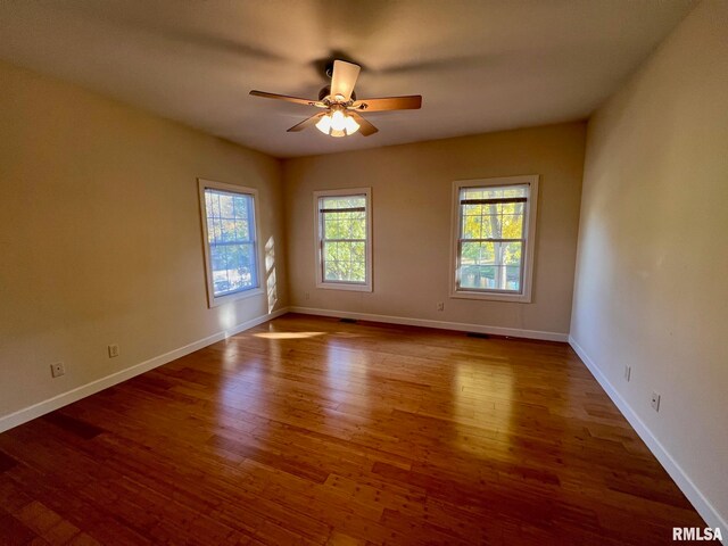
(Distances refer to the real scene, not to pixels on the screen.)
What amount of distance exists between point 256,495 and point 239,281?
3178mm

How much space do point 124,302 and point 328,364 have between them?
208 cm

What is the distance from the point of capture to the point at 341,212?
468cm

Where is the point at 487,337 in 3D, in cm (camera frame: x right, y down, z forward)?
(163, 85, 388)

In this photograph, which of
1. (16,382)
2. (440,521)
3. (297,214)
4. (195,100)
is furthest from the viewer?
(297,214)

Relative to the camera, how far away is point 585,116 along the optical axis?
3.19 metres

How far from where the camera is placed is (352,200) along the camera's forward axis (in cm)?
461

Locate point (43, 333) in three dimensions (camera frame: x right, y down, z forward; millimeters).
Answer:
(-2503, 476, 2291)

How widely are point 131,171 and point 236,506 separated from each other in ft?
9.86

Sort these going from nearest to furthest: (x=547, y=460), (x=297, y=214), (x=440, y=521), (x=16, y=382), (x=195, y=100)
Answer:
1. (x=440, y=521)
2. (x=547, y=460)
3. (x=16, y=382)
4. (x=195, y=100)
5. (x=297, y=214)

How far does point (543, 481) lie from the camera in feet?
5.38

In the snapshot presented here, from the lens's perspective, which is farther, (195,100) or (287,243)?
(287,243)

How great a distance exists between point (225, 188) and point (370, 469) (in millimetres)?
3622

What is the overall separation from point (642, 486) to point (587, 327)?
180 cm

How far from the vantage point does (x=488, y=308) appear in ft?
13.1

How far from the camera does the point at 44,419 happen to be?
2.24m

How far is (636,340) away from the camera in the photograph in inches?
83.9

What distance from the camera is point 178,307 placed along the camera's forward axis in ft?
11.0

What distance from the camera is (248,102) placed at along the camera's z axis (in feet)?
9.09

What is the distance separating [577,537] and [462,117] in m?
3.43

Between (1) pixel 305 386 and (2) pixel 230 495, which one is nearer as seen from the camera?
(2) pixel 230 495

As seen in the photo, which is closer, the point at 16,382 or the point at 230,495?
the point at 230,495

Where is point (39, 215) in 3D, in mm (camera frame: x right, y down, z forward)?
(-2469, -437, 2229)
